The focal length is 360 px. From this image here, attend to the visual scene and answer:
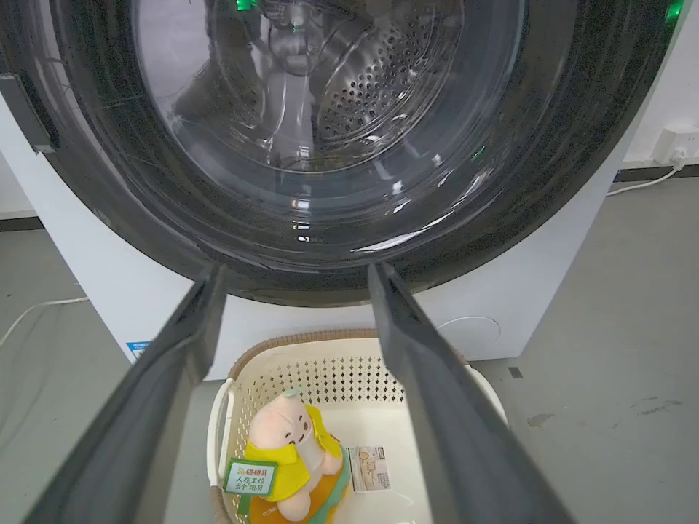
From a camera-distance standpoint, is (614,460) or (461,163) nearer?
(461,163)

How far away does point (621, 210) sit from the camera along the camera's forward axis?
37.79 inches

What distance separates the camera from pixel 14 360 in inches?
23.65

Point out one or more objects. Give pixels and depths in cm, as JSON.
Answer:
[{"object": "wall socket", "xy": [679, 141], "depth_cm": 96.5}, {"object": "perforated steel drum", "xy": [384, 80], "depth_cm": 33.9}]

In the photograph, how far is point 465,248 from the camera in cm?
36.6

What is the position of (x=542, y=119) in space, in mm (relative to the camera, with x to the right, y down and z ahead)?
(153, -114, 297)

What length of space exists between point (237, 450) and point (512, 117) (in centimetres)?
42.6

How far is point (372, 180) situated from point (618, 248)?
0.749 metres

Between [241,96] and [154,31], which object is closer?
[154,31]

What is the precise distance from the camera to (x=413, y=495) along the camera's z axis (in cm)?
46.8

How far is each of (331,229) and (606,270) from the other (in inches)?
27.77

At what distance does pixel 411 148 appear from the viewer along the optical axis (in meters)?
0.369

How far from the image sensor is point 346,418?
1.762ft

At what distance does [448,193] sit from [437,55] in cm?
12.7

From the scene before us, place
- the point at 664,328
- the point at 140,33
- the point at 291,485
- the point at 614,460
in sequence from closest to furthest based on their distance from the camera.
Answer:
the point at 140,33, the point at 291,485, the point at 614,460, the point at 664,328

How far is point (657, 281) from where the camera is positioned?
2.536 feet

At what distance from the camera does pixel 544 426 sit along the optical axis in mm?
548

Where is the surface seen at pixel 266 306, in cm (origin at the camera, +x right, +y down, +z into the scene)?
(-10.7, 5.7, 44.5)
